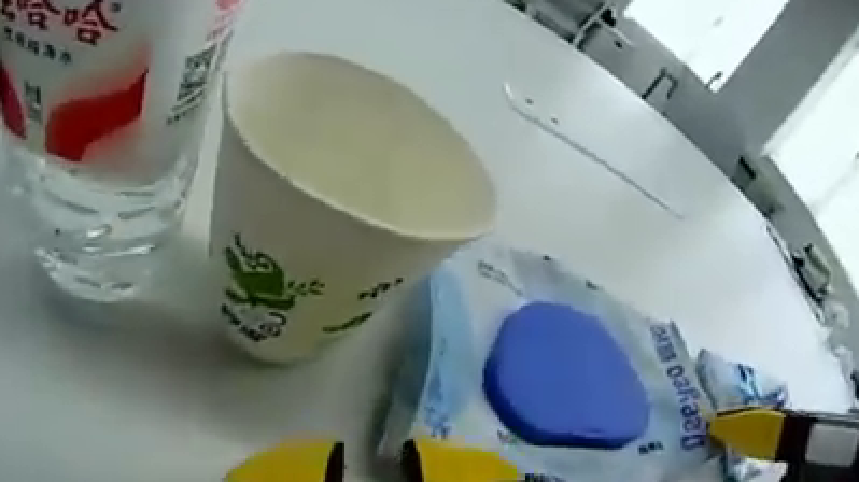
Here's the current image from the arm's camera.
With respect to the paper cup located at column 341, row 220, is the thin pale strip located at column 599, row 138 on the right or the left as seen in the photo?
right
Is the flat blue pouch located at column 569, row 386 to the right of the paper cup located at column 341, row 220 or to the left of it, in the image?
right
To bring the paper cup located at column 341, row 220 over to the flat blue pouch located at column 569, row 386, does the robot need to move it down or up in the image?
down
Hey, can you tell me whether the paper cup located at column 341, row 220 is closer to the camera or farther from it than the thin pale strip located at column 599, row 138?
closer
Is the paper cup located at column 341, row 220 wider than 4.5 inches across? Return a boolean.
False
